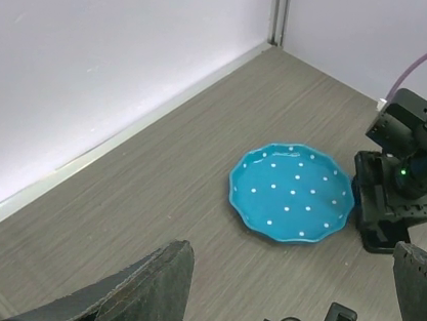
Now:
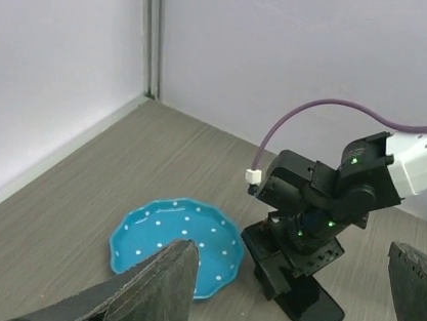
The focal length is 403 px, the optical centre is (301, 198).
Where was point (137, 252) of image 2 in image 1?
[253, 190]
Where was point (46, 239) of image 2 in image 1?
[175, 168]
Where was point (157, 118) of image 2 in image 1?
[279, 65]
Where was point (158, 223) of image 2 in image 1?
[273, 165]
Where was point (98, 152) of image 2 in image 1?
[224, 93]
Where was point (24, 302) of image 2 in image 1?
[155, 220]
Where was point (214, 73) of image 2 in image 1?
[340, 21]
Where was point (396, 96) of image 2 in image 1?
out of view
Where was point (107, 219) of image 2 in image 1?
[227, 156]
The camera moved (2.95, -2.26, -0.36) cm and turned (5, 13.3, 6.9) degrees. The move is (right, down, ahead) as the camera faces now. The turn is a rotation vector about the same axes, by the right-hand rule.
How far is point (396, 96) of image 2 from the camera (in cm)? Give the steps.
Same point in image 1: out of view, so can't triangulate
Depth ~ 75.9 cm
